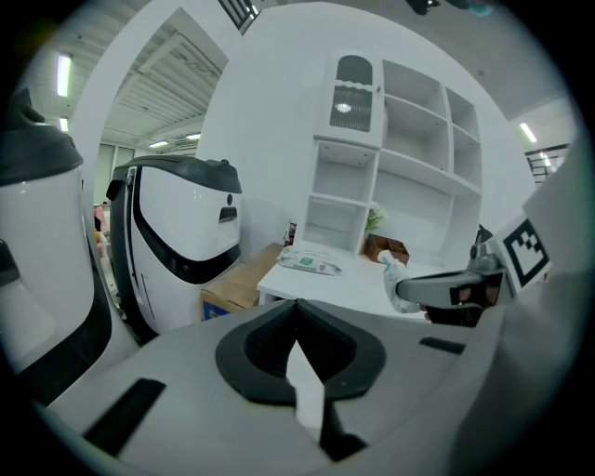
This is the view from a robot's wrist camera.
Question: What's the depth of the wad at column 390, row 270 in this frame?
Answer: The wad at column 390, row 270 sits about 0.157 m away.

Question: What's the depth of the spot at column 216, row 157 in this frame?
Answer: The spot at column 216, row 157 sits about 0.913 m away.

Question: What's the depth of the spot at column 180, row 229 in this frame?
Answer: The spot at column 180, row 229 sits about 0.406 m away.

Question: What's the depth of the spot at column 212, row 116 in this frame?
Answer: The spot at column 212, row 116 sits about 0.861 m away.

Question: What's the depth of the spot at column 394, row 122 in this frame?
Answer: The spot at column 394, row 122 sits about 0.584 m away.

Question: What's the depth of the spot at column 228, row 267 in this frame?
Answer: The spot at column 228, row 267 sits about 0.674 m away.

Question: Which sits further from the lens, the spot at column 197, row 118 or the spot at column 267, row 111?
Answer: The spot at column 197, row 118 is further.

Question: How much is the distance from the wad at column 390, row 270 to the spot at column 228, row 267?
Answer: Roughly 0.710 m in a straight line.

